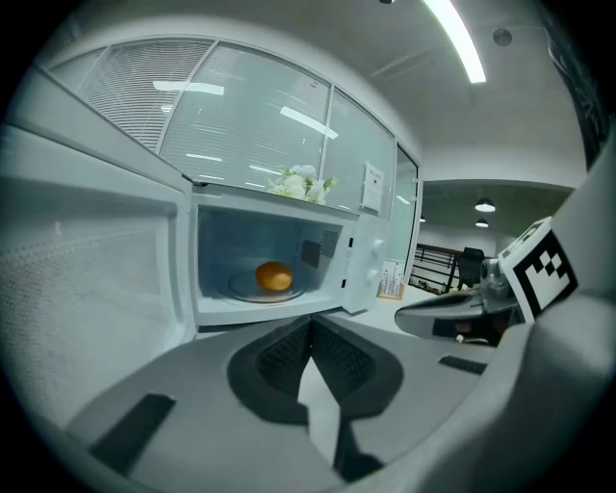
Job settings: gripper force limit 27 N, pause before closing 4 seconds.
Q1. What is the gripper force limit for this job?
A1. The gripper force limit is 27 N.

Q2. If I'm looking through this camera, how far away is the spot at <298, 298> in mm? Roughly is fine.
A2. 318 millimeters

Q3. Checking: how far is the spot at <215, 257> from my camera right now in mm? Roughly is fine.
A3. 424 millimeters

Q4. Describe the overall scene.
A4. A gripper with dark jaws is in front of an open white microwave that has a round orange item inside. White flowers show above the microwave, with glass panels and blinds behind it. On the right, the room opens to an area with ceiling lights and a dark chair.

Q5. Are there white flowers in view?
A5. Yes, there are.

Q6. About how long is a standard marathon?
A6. A standard marathon is about 42.2 kilometres long.

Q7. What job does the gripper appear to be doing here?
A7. It seems to be putting a round orange item into a microwave or taking it out.

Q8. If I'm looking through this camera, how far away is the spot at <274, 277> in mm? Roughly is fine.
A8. 305 millimeters

